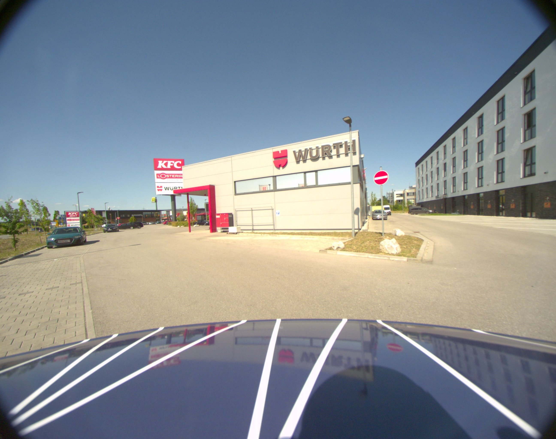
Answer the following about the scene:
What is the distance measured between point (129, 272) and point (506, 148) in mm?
31903

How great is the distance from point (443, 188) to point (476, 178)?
12412mm

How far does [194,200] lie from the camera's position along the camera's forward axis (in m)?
39.0

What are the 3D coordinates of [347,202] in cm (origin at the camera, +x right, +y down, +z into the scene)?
(461, -128, 1318)

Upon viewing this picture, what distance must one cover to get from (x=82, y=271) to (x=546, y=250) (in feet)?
50.7

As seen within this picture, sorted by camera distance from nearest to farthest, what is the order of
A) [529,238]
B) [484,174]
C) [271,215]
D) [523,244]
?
[523,244], [529,238], [271,215], [484,174]

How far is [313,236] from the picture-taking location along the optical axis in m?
11.6

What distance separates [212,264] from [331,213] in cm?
942

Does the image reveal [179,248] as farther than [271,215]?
No

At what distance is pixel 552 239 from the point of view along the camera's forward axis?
25.2ft

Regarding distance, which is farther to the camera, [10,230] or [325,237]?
[10,230]

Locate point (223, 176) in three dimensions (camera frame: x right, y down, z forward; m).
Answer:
(-4.96, -4.06, 17.43)

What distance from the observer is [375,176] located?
839cm

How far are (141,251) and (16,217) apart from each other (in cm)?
2155

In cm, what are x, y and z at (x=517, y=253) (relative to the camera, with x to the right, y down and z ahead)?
(707, 96, 579)

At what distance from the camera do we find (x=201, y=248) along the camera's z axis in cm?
1009

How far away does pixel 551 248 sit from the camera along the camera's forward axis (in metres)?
6.23

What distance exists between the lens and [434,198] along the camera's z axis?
41.5 meters

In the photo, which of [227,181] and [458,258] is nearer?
[458,258]

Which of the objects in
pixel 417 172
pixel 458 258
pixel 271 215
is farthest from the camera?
pixel 417 172

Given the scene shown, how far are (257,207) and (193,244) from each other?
19.8ft

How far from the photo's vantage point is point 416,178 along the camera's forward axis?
5722 cm

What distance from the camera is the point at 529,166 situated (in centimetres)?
1704
